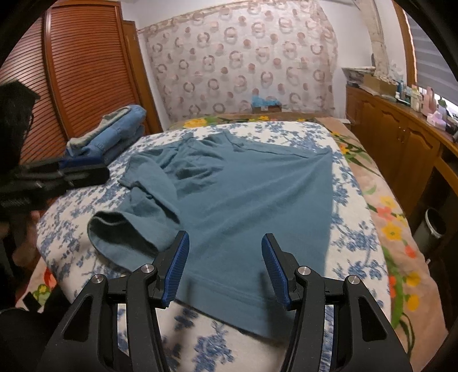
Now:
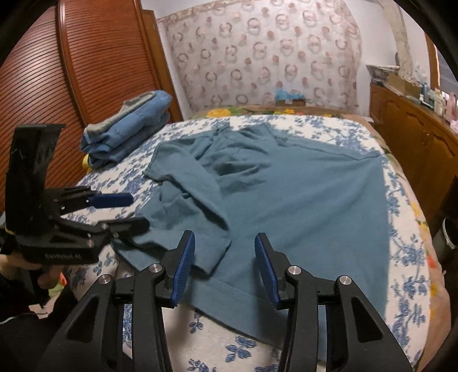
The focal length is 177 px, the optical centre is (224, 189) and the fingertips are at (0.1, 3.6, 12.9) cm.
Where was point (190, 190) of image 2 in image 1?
[153, 193]
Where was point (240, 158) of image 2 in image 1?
[197, 164]
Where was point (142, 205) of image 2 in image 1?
[116, 207]
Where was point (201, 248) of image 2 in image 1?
[160, 239]
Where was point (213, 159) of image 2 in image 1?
[175, 166]
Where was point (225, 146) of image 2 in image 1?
[187, 154]
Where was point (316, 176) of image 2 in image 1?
[262, 175]
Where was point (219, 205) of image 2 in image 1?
[174, 203]
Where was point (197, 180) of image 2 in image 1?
[158, 185]
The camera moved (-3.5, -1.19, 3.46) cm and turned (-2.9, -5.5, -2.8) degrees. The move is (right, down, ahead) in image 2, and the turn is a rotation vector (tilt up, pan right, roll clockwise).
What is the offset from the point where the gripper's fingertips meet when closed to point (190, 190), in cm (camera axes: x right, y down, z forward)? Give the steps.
Same point in image 1: (153, 193)
Lens distortion: too large to triangulate
Depth by eye ≈ 19.3 cm
Right of the camera = (x - centre x) × depth / focal length = (190 - 224) × 19.3 / 177 = -3.7 cm
Down from the camera = (y - centre y) × depth / focal length = (190 - 189) × 19.3 / 177 = 0.1 cm
Offset = (right, down, depth) - fingertips = (-3.7, 0.1, 19.3) - (0.1, 3.6, 12.9) = (-3.8, -3.5, 6.4) cm
If I closed now, would that point be between the fingertips? no
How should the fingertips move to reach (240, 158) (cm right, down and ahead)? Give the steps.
Same point in image 1: (197, 164)
Lens distortion: small
With the camera's turn undone = (197, 164) rotated by (2.9, 5.5, 2.8) degrees = (215, 154)
Shift in x = 215 - 240 = -25 px
Pixels from centre = 215 - 224 = -9 px
Depth = (focal length × move right - pixels from centre × move ahead) / shift = (177 × (-3.5) - (-9) × 3.46) / (-25) = (-619.5 - (-31.14)) / (-25) = -588.36 / (-25) = 23.5 cm
Right of the camera = (x - centre x) × depth / focal length = (240 - 224) × 23.5 / 177 = 2.1 cm
Down from the camera = (y - centre y) × depth / focal length = (158 - 189) × 23.5 / 177 = -4.1 cm
Offset = (right, down, depth) - fingertips = (2.1, -4.1, 23.5) - (0.1, 3.6, 12.9) = (2.0, -7.7, 10.6) cm
If I closed now, would that point be between the fingertips? no
